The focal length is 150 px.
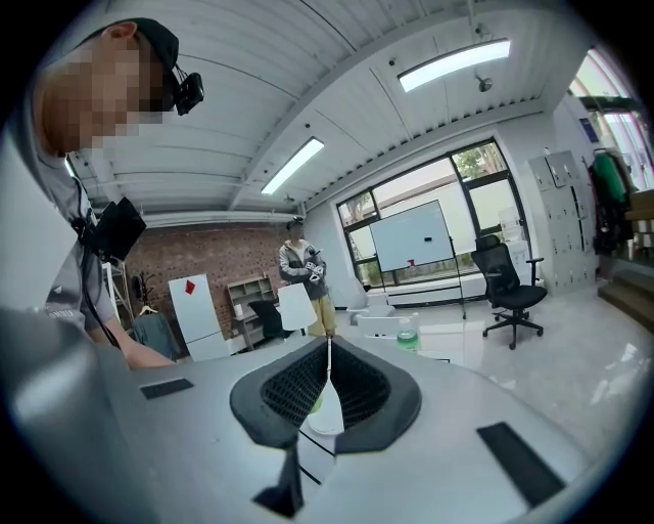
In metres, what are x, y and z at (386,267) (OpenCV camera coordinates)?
(1.005, 0.082, 2.557)

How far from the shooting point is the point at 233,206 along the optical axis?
2518 mm

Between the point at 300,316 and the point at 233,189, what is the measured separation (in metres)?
2.774

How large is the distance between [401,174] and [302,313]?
321.8 centimetres

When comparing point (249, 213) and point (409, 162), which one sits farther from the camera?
point (249, 213)

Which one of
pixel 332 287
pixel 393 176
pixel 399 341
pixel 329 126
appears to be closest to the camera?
pixel 399 341

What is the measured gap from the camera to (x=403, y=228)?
2.285 meters

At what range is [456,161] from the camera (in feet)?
6.375

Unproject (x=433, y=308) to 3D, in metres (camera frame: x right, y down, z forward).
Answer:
(1.809, 0.784, 2.291)

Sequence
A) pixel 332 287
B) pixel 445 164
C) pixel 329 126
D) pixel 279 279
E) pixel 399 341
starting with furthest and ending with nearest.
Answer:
pixel 332 287 → pixel 279 279 → pixel 445 164 → pixel 329 126 → pixel 399 341

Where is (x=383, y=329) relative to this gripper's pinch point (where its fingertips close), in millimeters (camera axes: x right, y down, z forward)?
(322, 324, 706)

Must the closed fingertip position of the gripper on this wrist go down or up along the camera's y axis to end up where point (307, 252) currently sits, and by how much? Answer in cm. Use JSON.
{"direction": "up", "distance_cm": 17.1}

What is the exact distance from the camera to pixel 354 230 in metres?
3.543

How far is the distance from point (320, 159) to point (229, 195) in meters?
1.789

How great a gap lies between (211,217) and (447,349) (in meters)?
3.843

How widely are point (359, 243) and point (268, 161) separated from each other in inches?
97.71

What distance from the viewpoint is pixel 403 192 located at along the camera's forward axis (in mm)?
2734

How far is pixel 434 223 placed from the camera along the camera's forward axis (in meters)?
1.979

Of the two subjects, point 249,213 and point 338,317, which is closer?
point 249,213

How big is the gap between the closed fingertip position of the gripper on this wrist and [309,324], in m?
0.557

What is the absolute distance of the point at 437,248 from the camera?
2.007 meters

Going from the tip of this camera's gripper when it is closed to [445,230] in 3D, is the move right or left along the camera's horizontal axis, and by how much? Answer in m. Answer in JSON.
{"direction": "right", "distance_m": 1.703}

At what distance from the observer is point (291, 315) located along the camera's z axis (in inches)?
24.60

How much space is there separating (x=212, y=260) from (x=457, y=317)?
4126 millimetres

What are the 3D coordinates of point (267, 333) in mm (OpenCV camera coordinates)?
(-918, 1054, 2110)

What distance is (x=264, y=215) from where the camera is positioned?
116.59 inches
